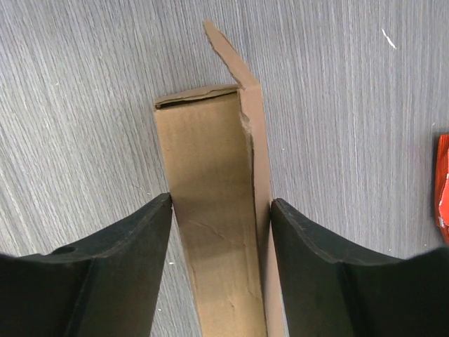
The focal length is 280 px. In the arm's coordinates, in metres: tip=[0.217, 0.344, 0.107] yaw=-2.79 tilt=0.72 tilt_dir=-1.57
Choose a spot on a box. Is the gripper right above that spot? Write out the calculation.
Box: pixel (211, 126)
Spot straight below the gripper: (220, 201)
Gap right in the picture ≈ -0.009 m
Gap up in the picture ≈ 0.040 m
Picture right, in the arm's axes = (cos(yaw), sin(yaw)) = (cos(-2.79), sin(-2.79)) = (-0.939, -0.344)
Picture up, in the arm's axes = (-sin(yaw), cos(yaw)) = (0.344, -0.939)
Move = gap right · picture right + gap up · picture up = -0.009 · (-0.939, -0.344) + 0.040 · (0.344, -0.939) = (0.022, -0.034) m
New position = tip + move = (0.217, 0.344) + (0.022, -0.034) = (0.239, 0.310) m
Distance to move = √(0.022² + (-0.034)²) = 0.040 m
Lined up (within 0.02 m)? 0.040 ≥ 0.02, so no
